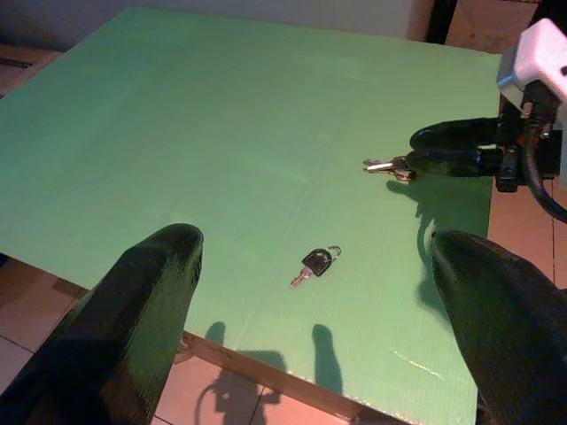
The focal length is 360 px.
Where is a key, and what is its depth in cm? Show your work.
Location: (317, 260)
Edge pixels: (291, 287), (327, 251)
Span in pixels = √((327 − 291)² + (287 − 251)²) = 51 px
Physical span ≈ 4.3 cm
Distance from the camera = focal length × physical span ÷ span in pixels = 360 × 4.3 ÷ 51 = 30.4 cm
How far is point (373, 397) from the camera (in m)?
0.242
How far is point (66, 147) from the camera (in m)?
0.398
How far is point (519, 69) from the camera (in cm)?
17.4
